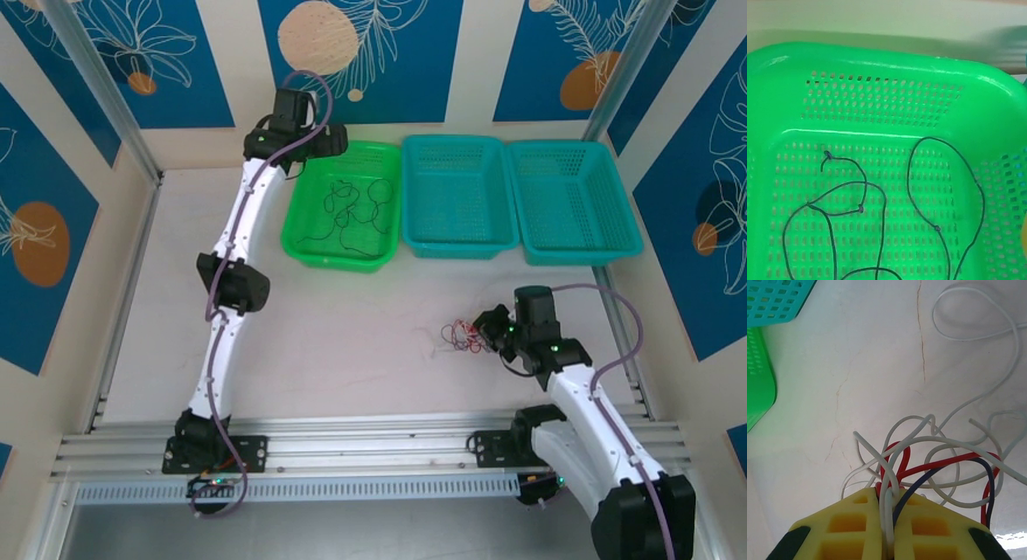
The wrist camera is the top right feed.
forward distance from the fingertips along the tool axis to the green basket near (851, 57) (cm) ... 17.7
the green basket near (851, 57) left/right from fingers (cm; positive means left) ... 0.9
